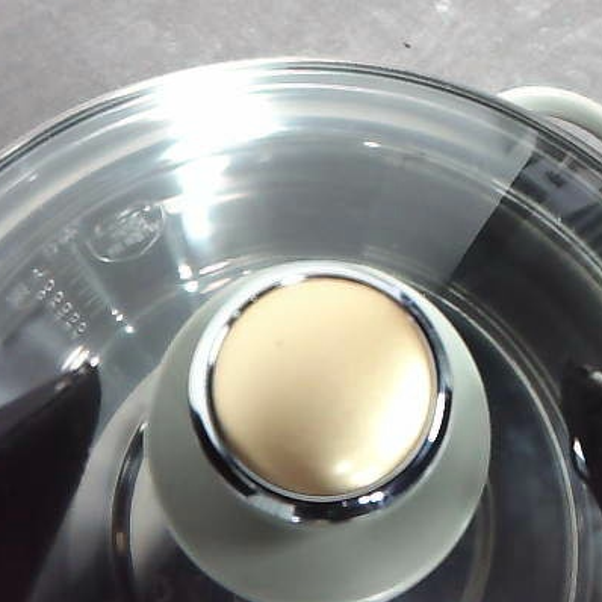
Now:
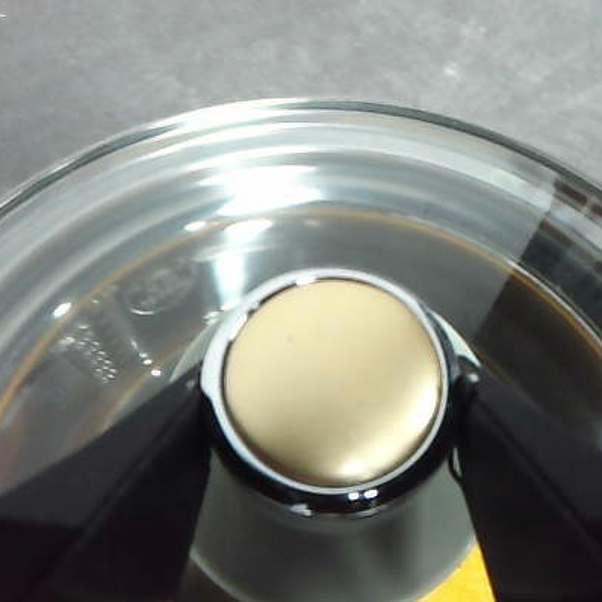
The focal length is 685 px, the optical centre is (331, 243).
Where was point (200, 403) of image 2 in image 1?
on the gripper
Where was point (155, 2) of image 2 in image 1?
out of view
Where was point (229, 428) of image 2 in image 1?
moved
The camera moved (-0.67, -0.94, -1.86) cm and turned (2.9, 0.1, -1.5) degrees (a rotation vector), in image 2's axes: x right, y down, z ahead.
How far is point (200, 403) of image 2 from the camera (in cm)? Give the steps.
Same point in image 1: it moves with the camera, so can't triangulate
Depth by eye ≈ 11.2 cm
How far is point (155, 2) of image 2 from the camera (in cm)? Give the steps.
Same point in image 1: out of view, so can't triangulate
Depth by eye ≈ 46.1 cm
